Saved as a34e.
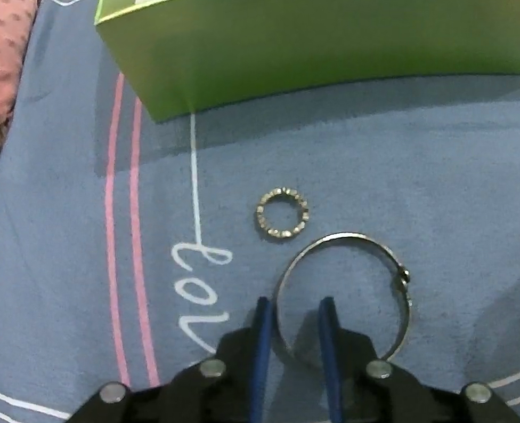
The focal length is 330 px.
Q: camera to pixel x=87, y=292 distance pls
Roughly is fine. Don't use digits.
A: fourteen centimetres
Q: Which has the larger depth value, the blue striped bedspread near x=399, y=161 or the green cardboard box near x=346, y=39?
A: the blue striped bedspread
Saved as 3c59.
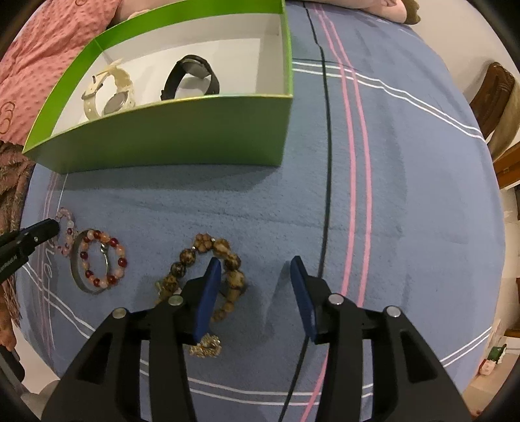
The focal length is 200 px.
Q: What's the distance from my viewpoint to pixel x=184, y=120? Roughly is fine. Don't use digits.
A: nine centimetres
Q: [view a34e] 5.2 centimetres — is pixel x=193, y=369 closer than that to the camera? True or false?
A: false
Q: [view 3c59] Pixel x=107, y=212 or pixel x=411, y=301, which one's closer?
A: pixel x=411, y=301
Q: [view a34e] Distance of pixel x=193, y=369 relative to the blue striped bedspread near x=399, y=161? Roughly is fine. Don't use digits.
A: thirteen centimetres
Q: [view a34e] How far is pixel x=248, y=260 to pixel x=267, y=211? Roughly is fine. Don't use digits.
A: two centimetres
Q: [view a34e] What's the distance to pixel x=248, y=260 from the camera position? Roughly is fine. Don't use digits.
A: fourteen centimetres
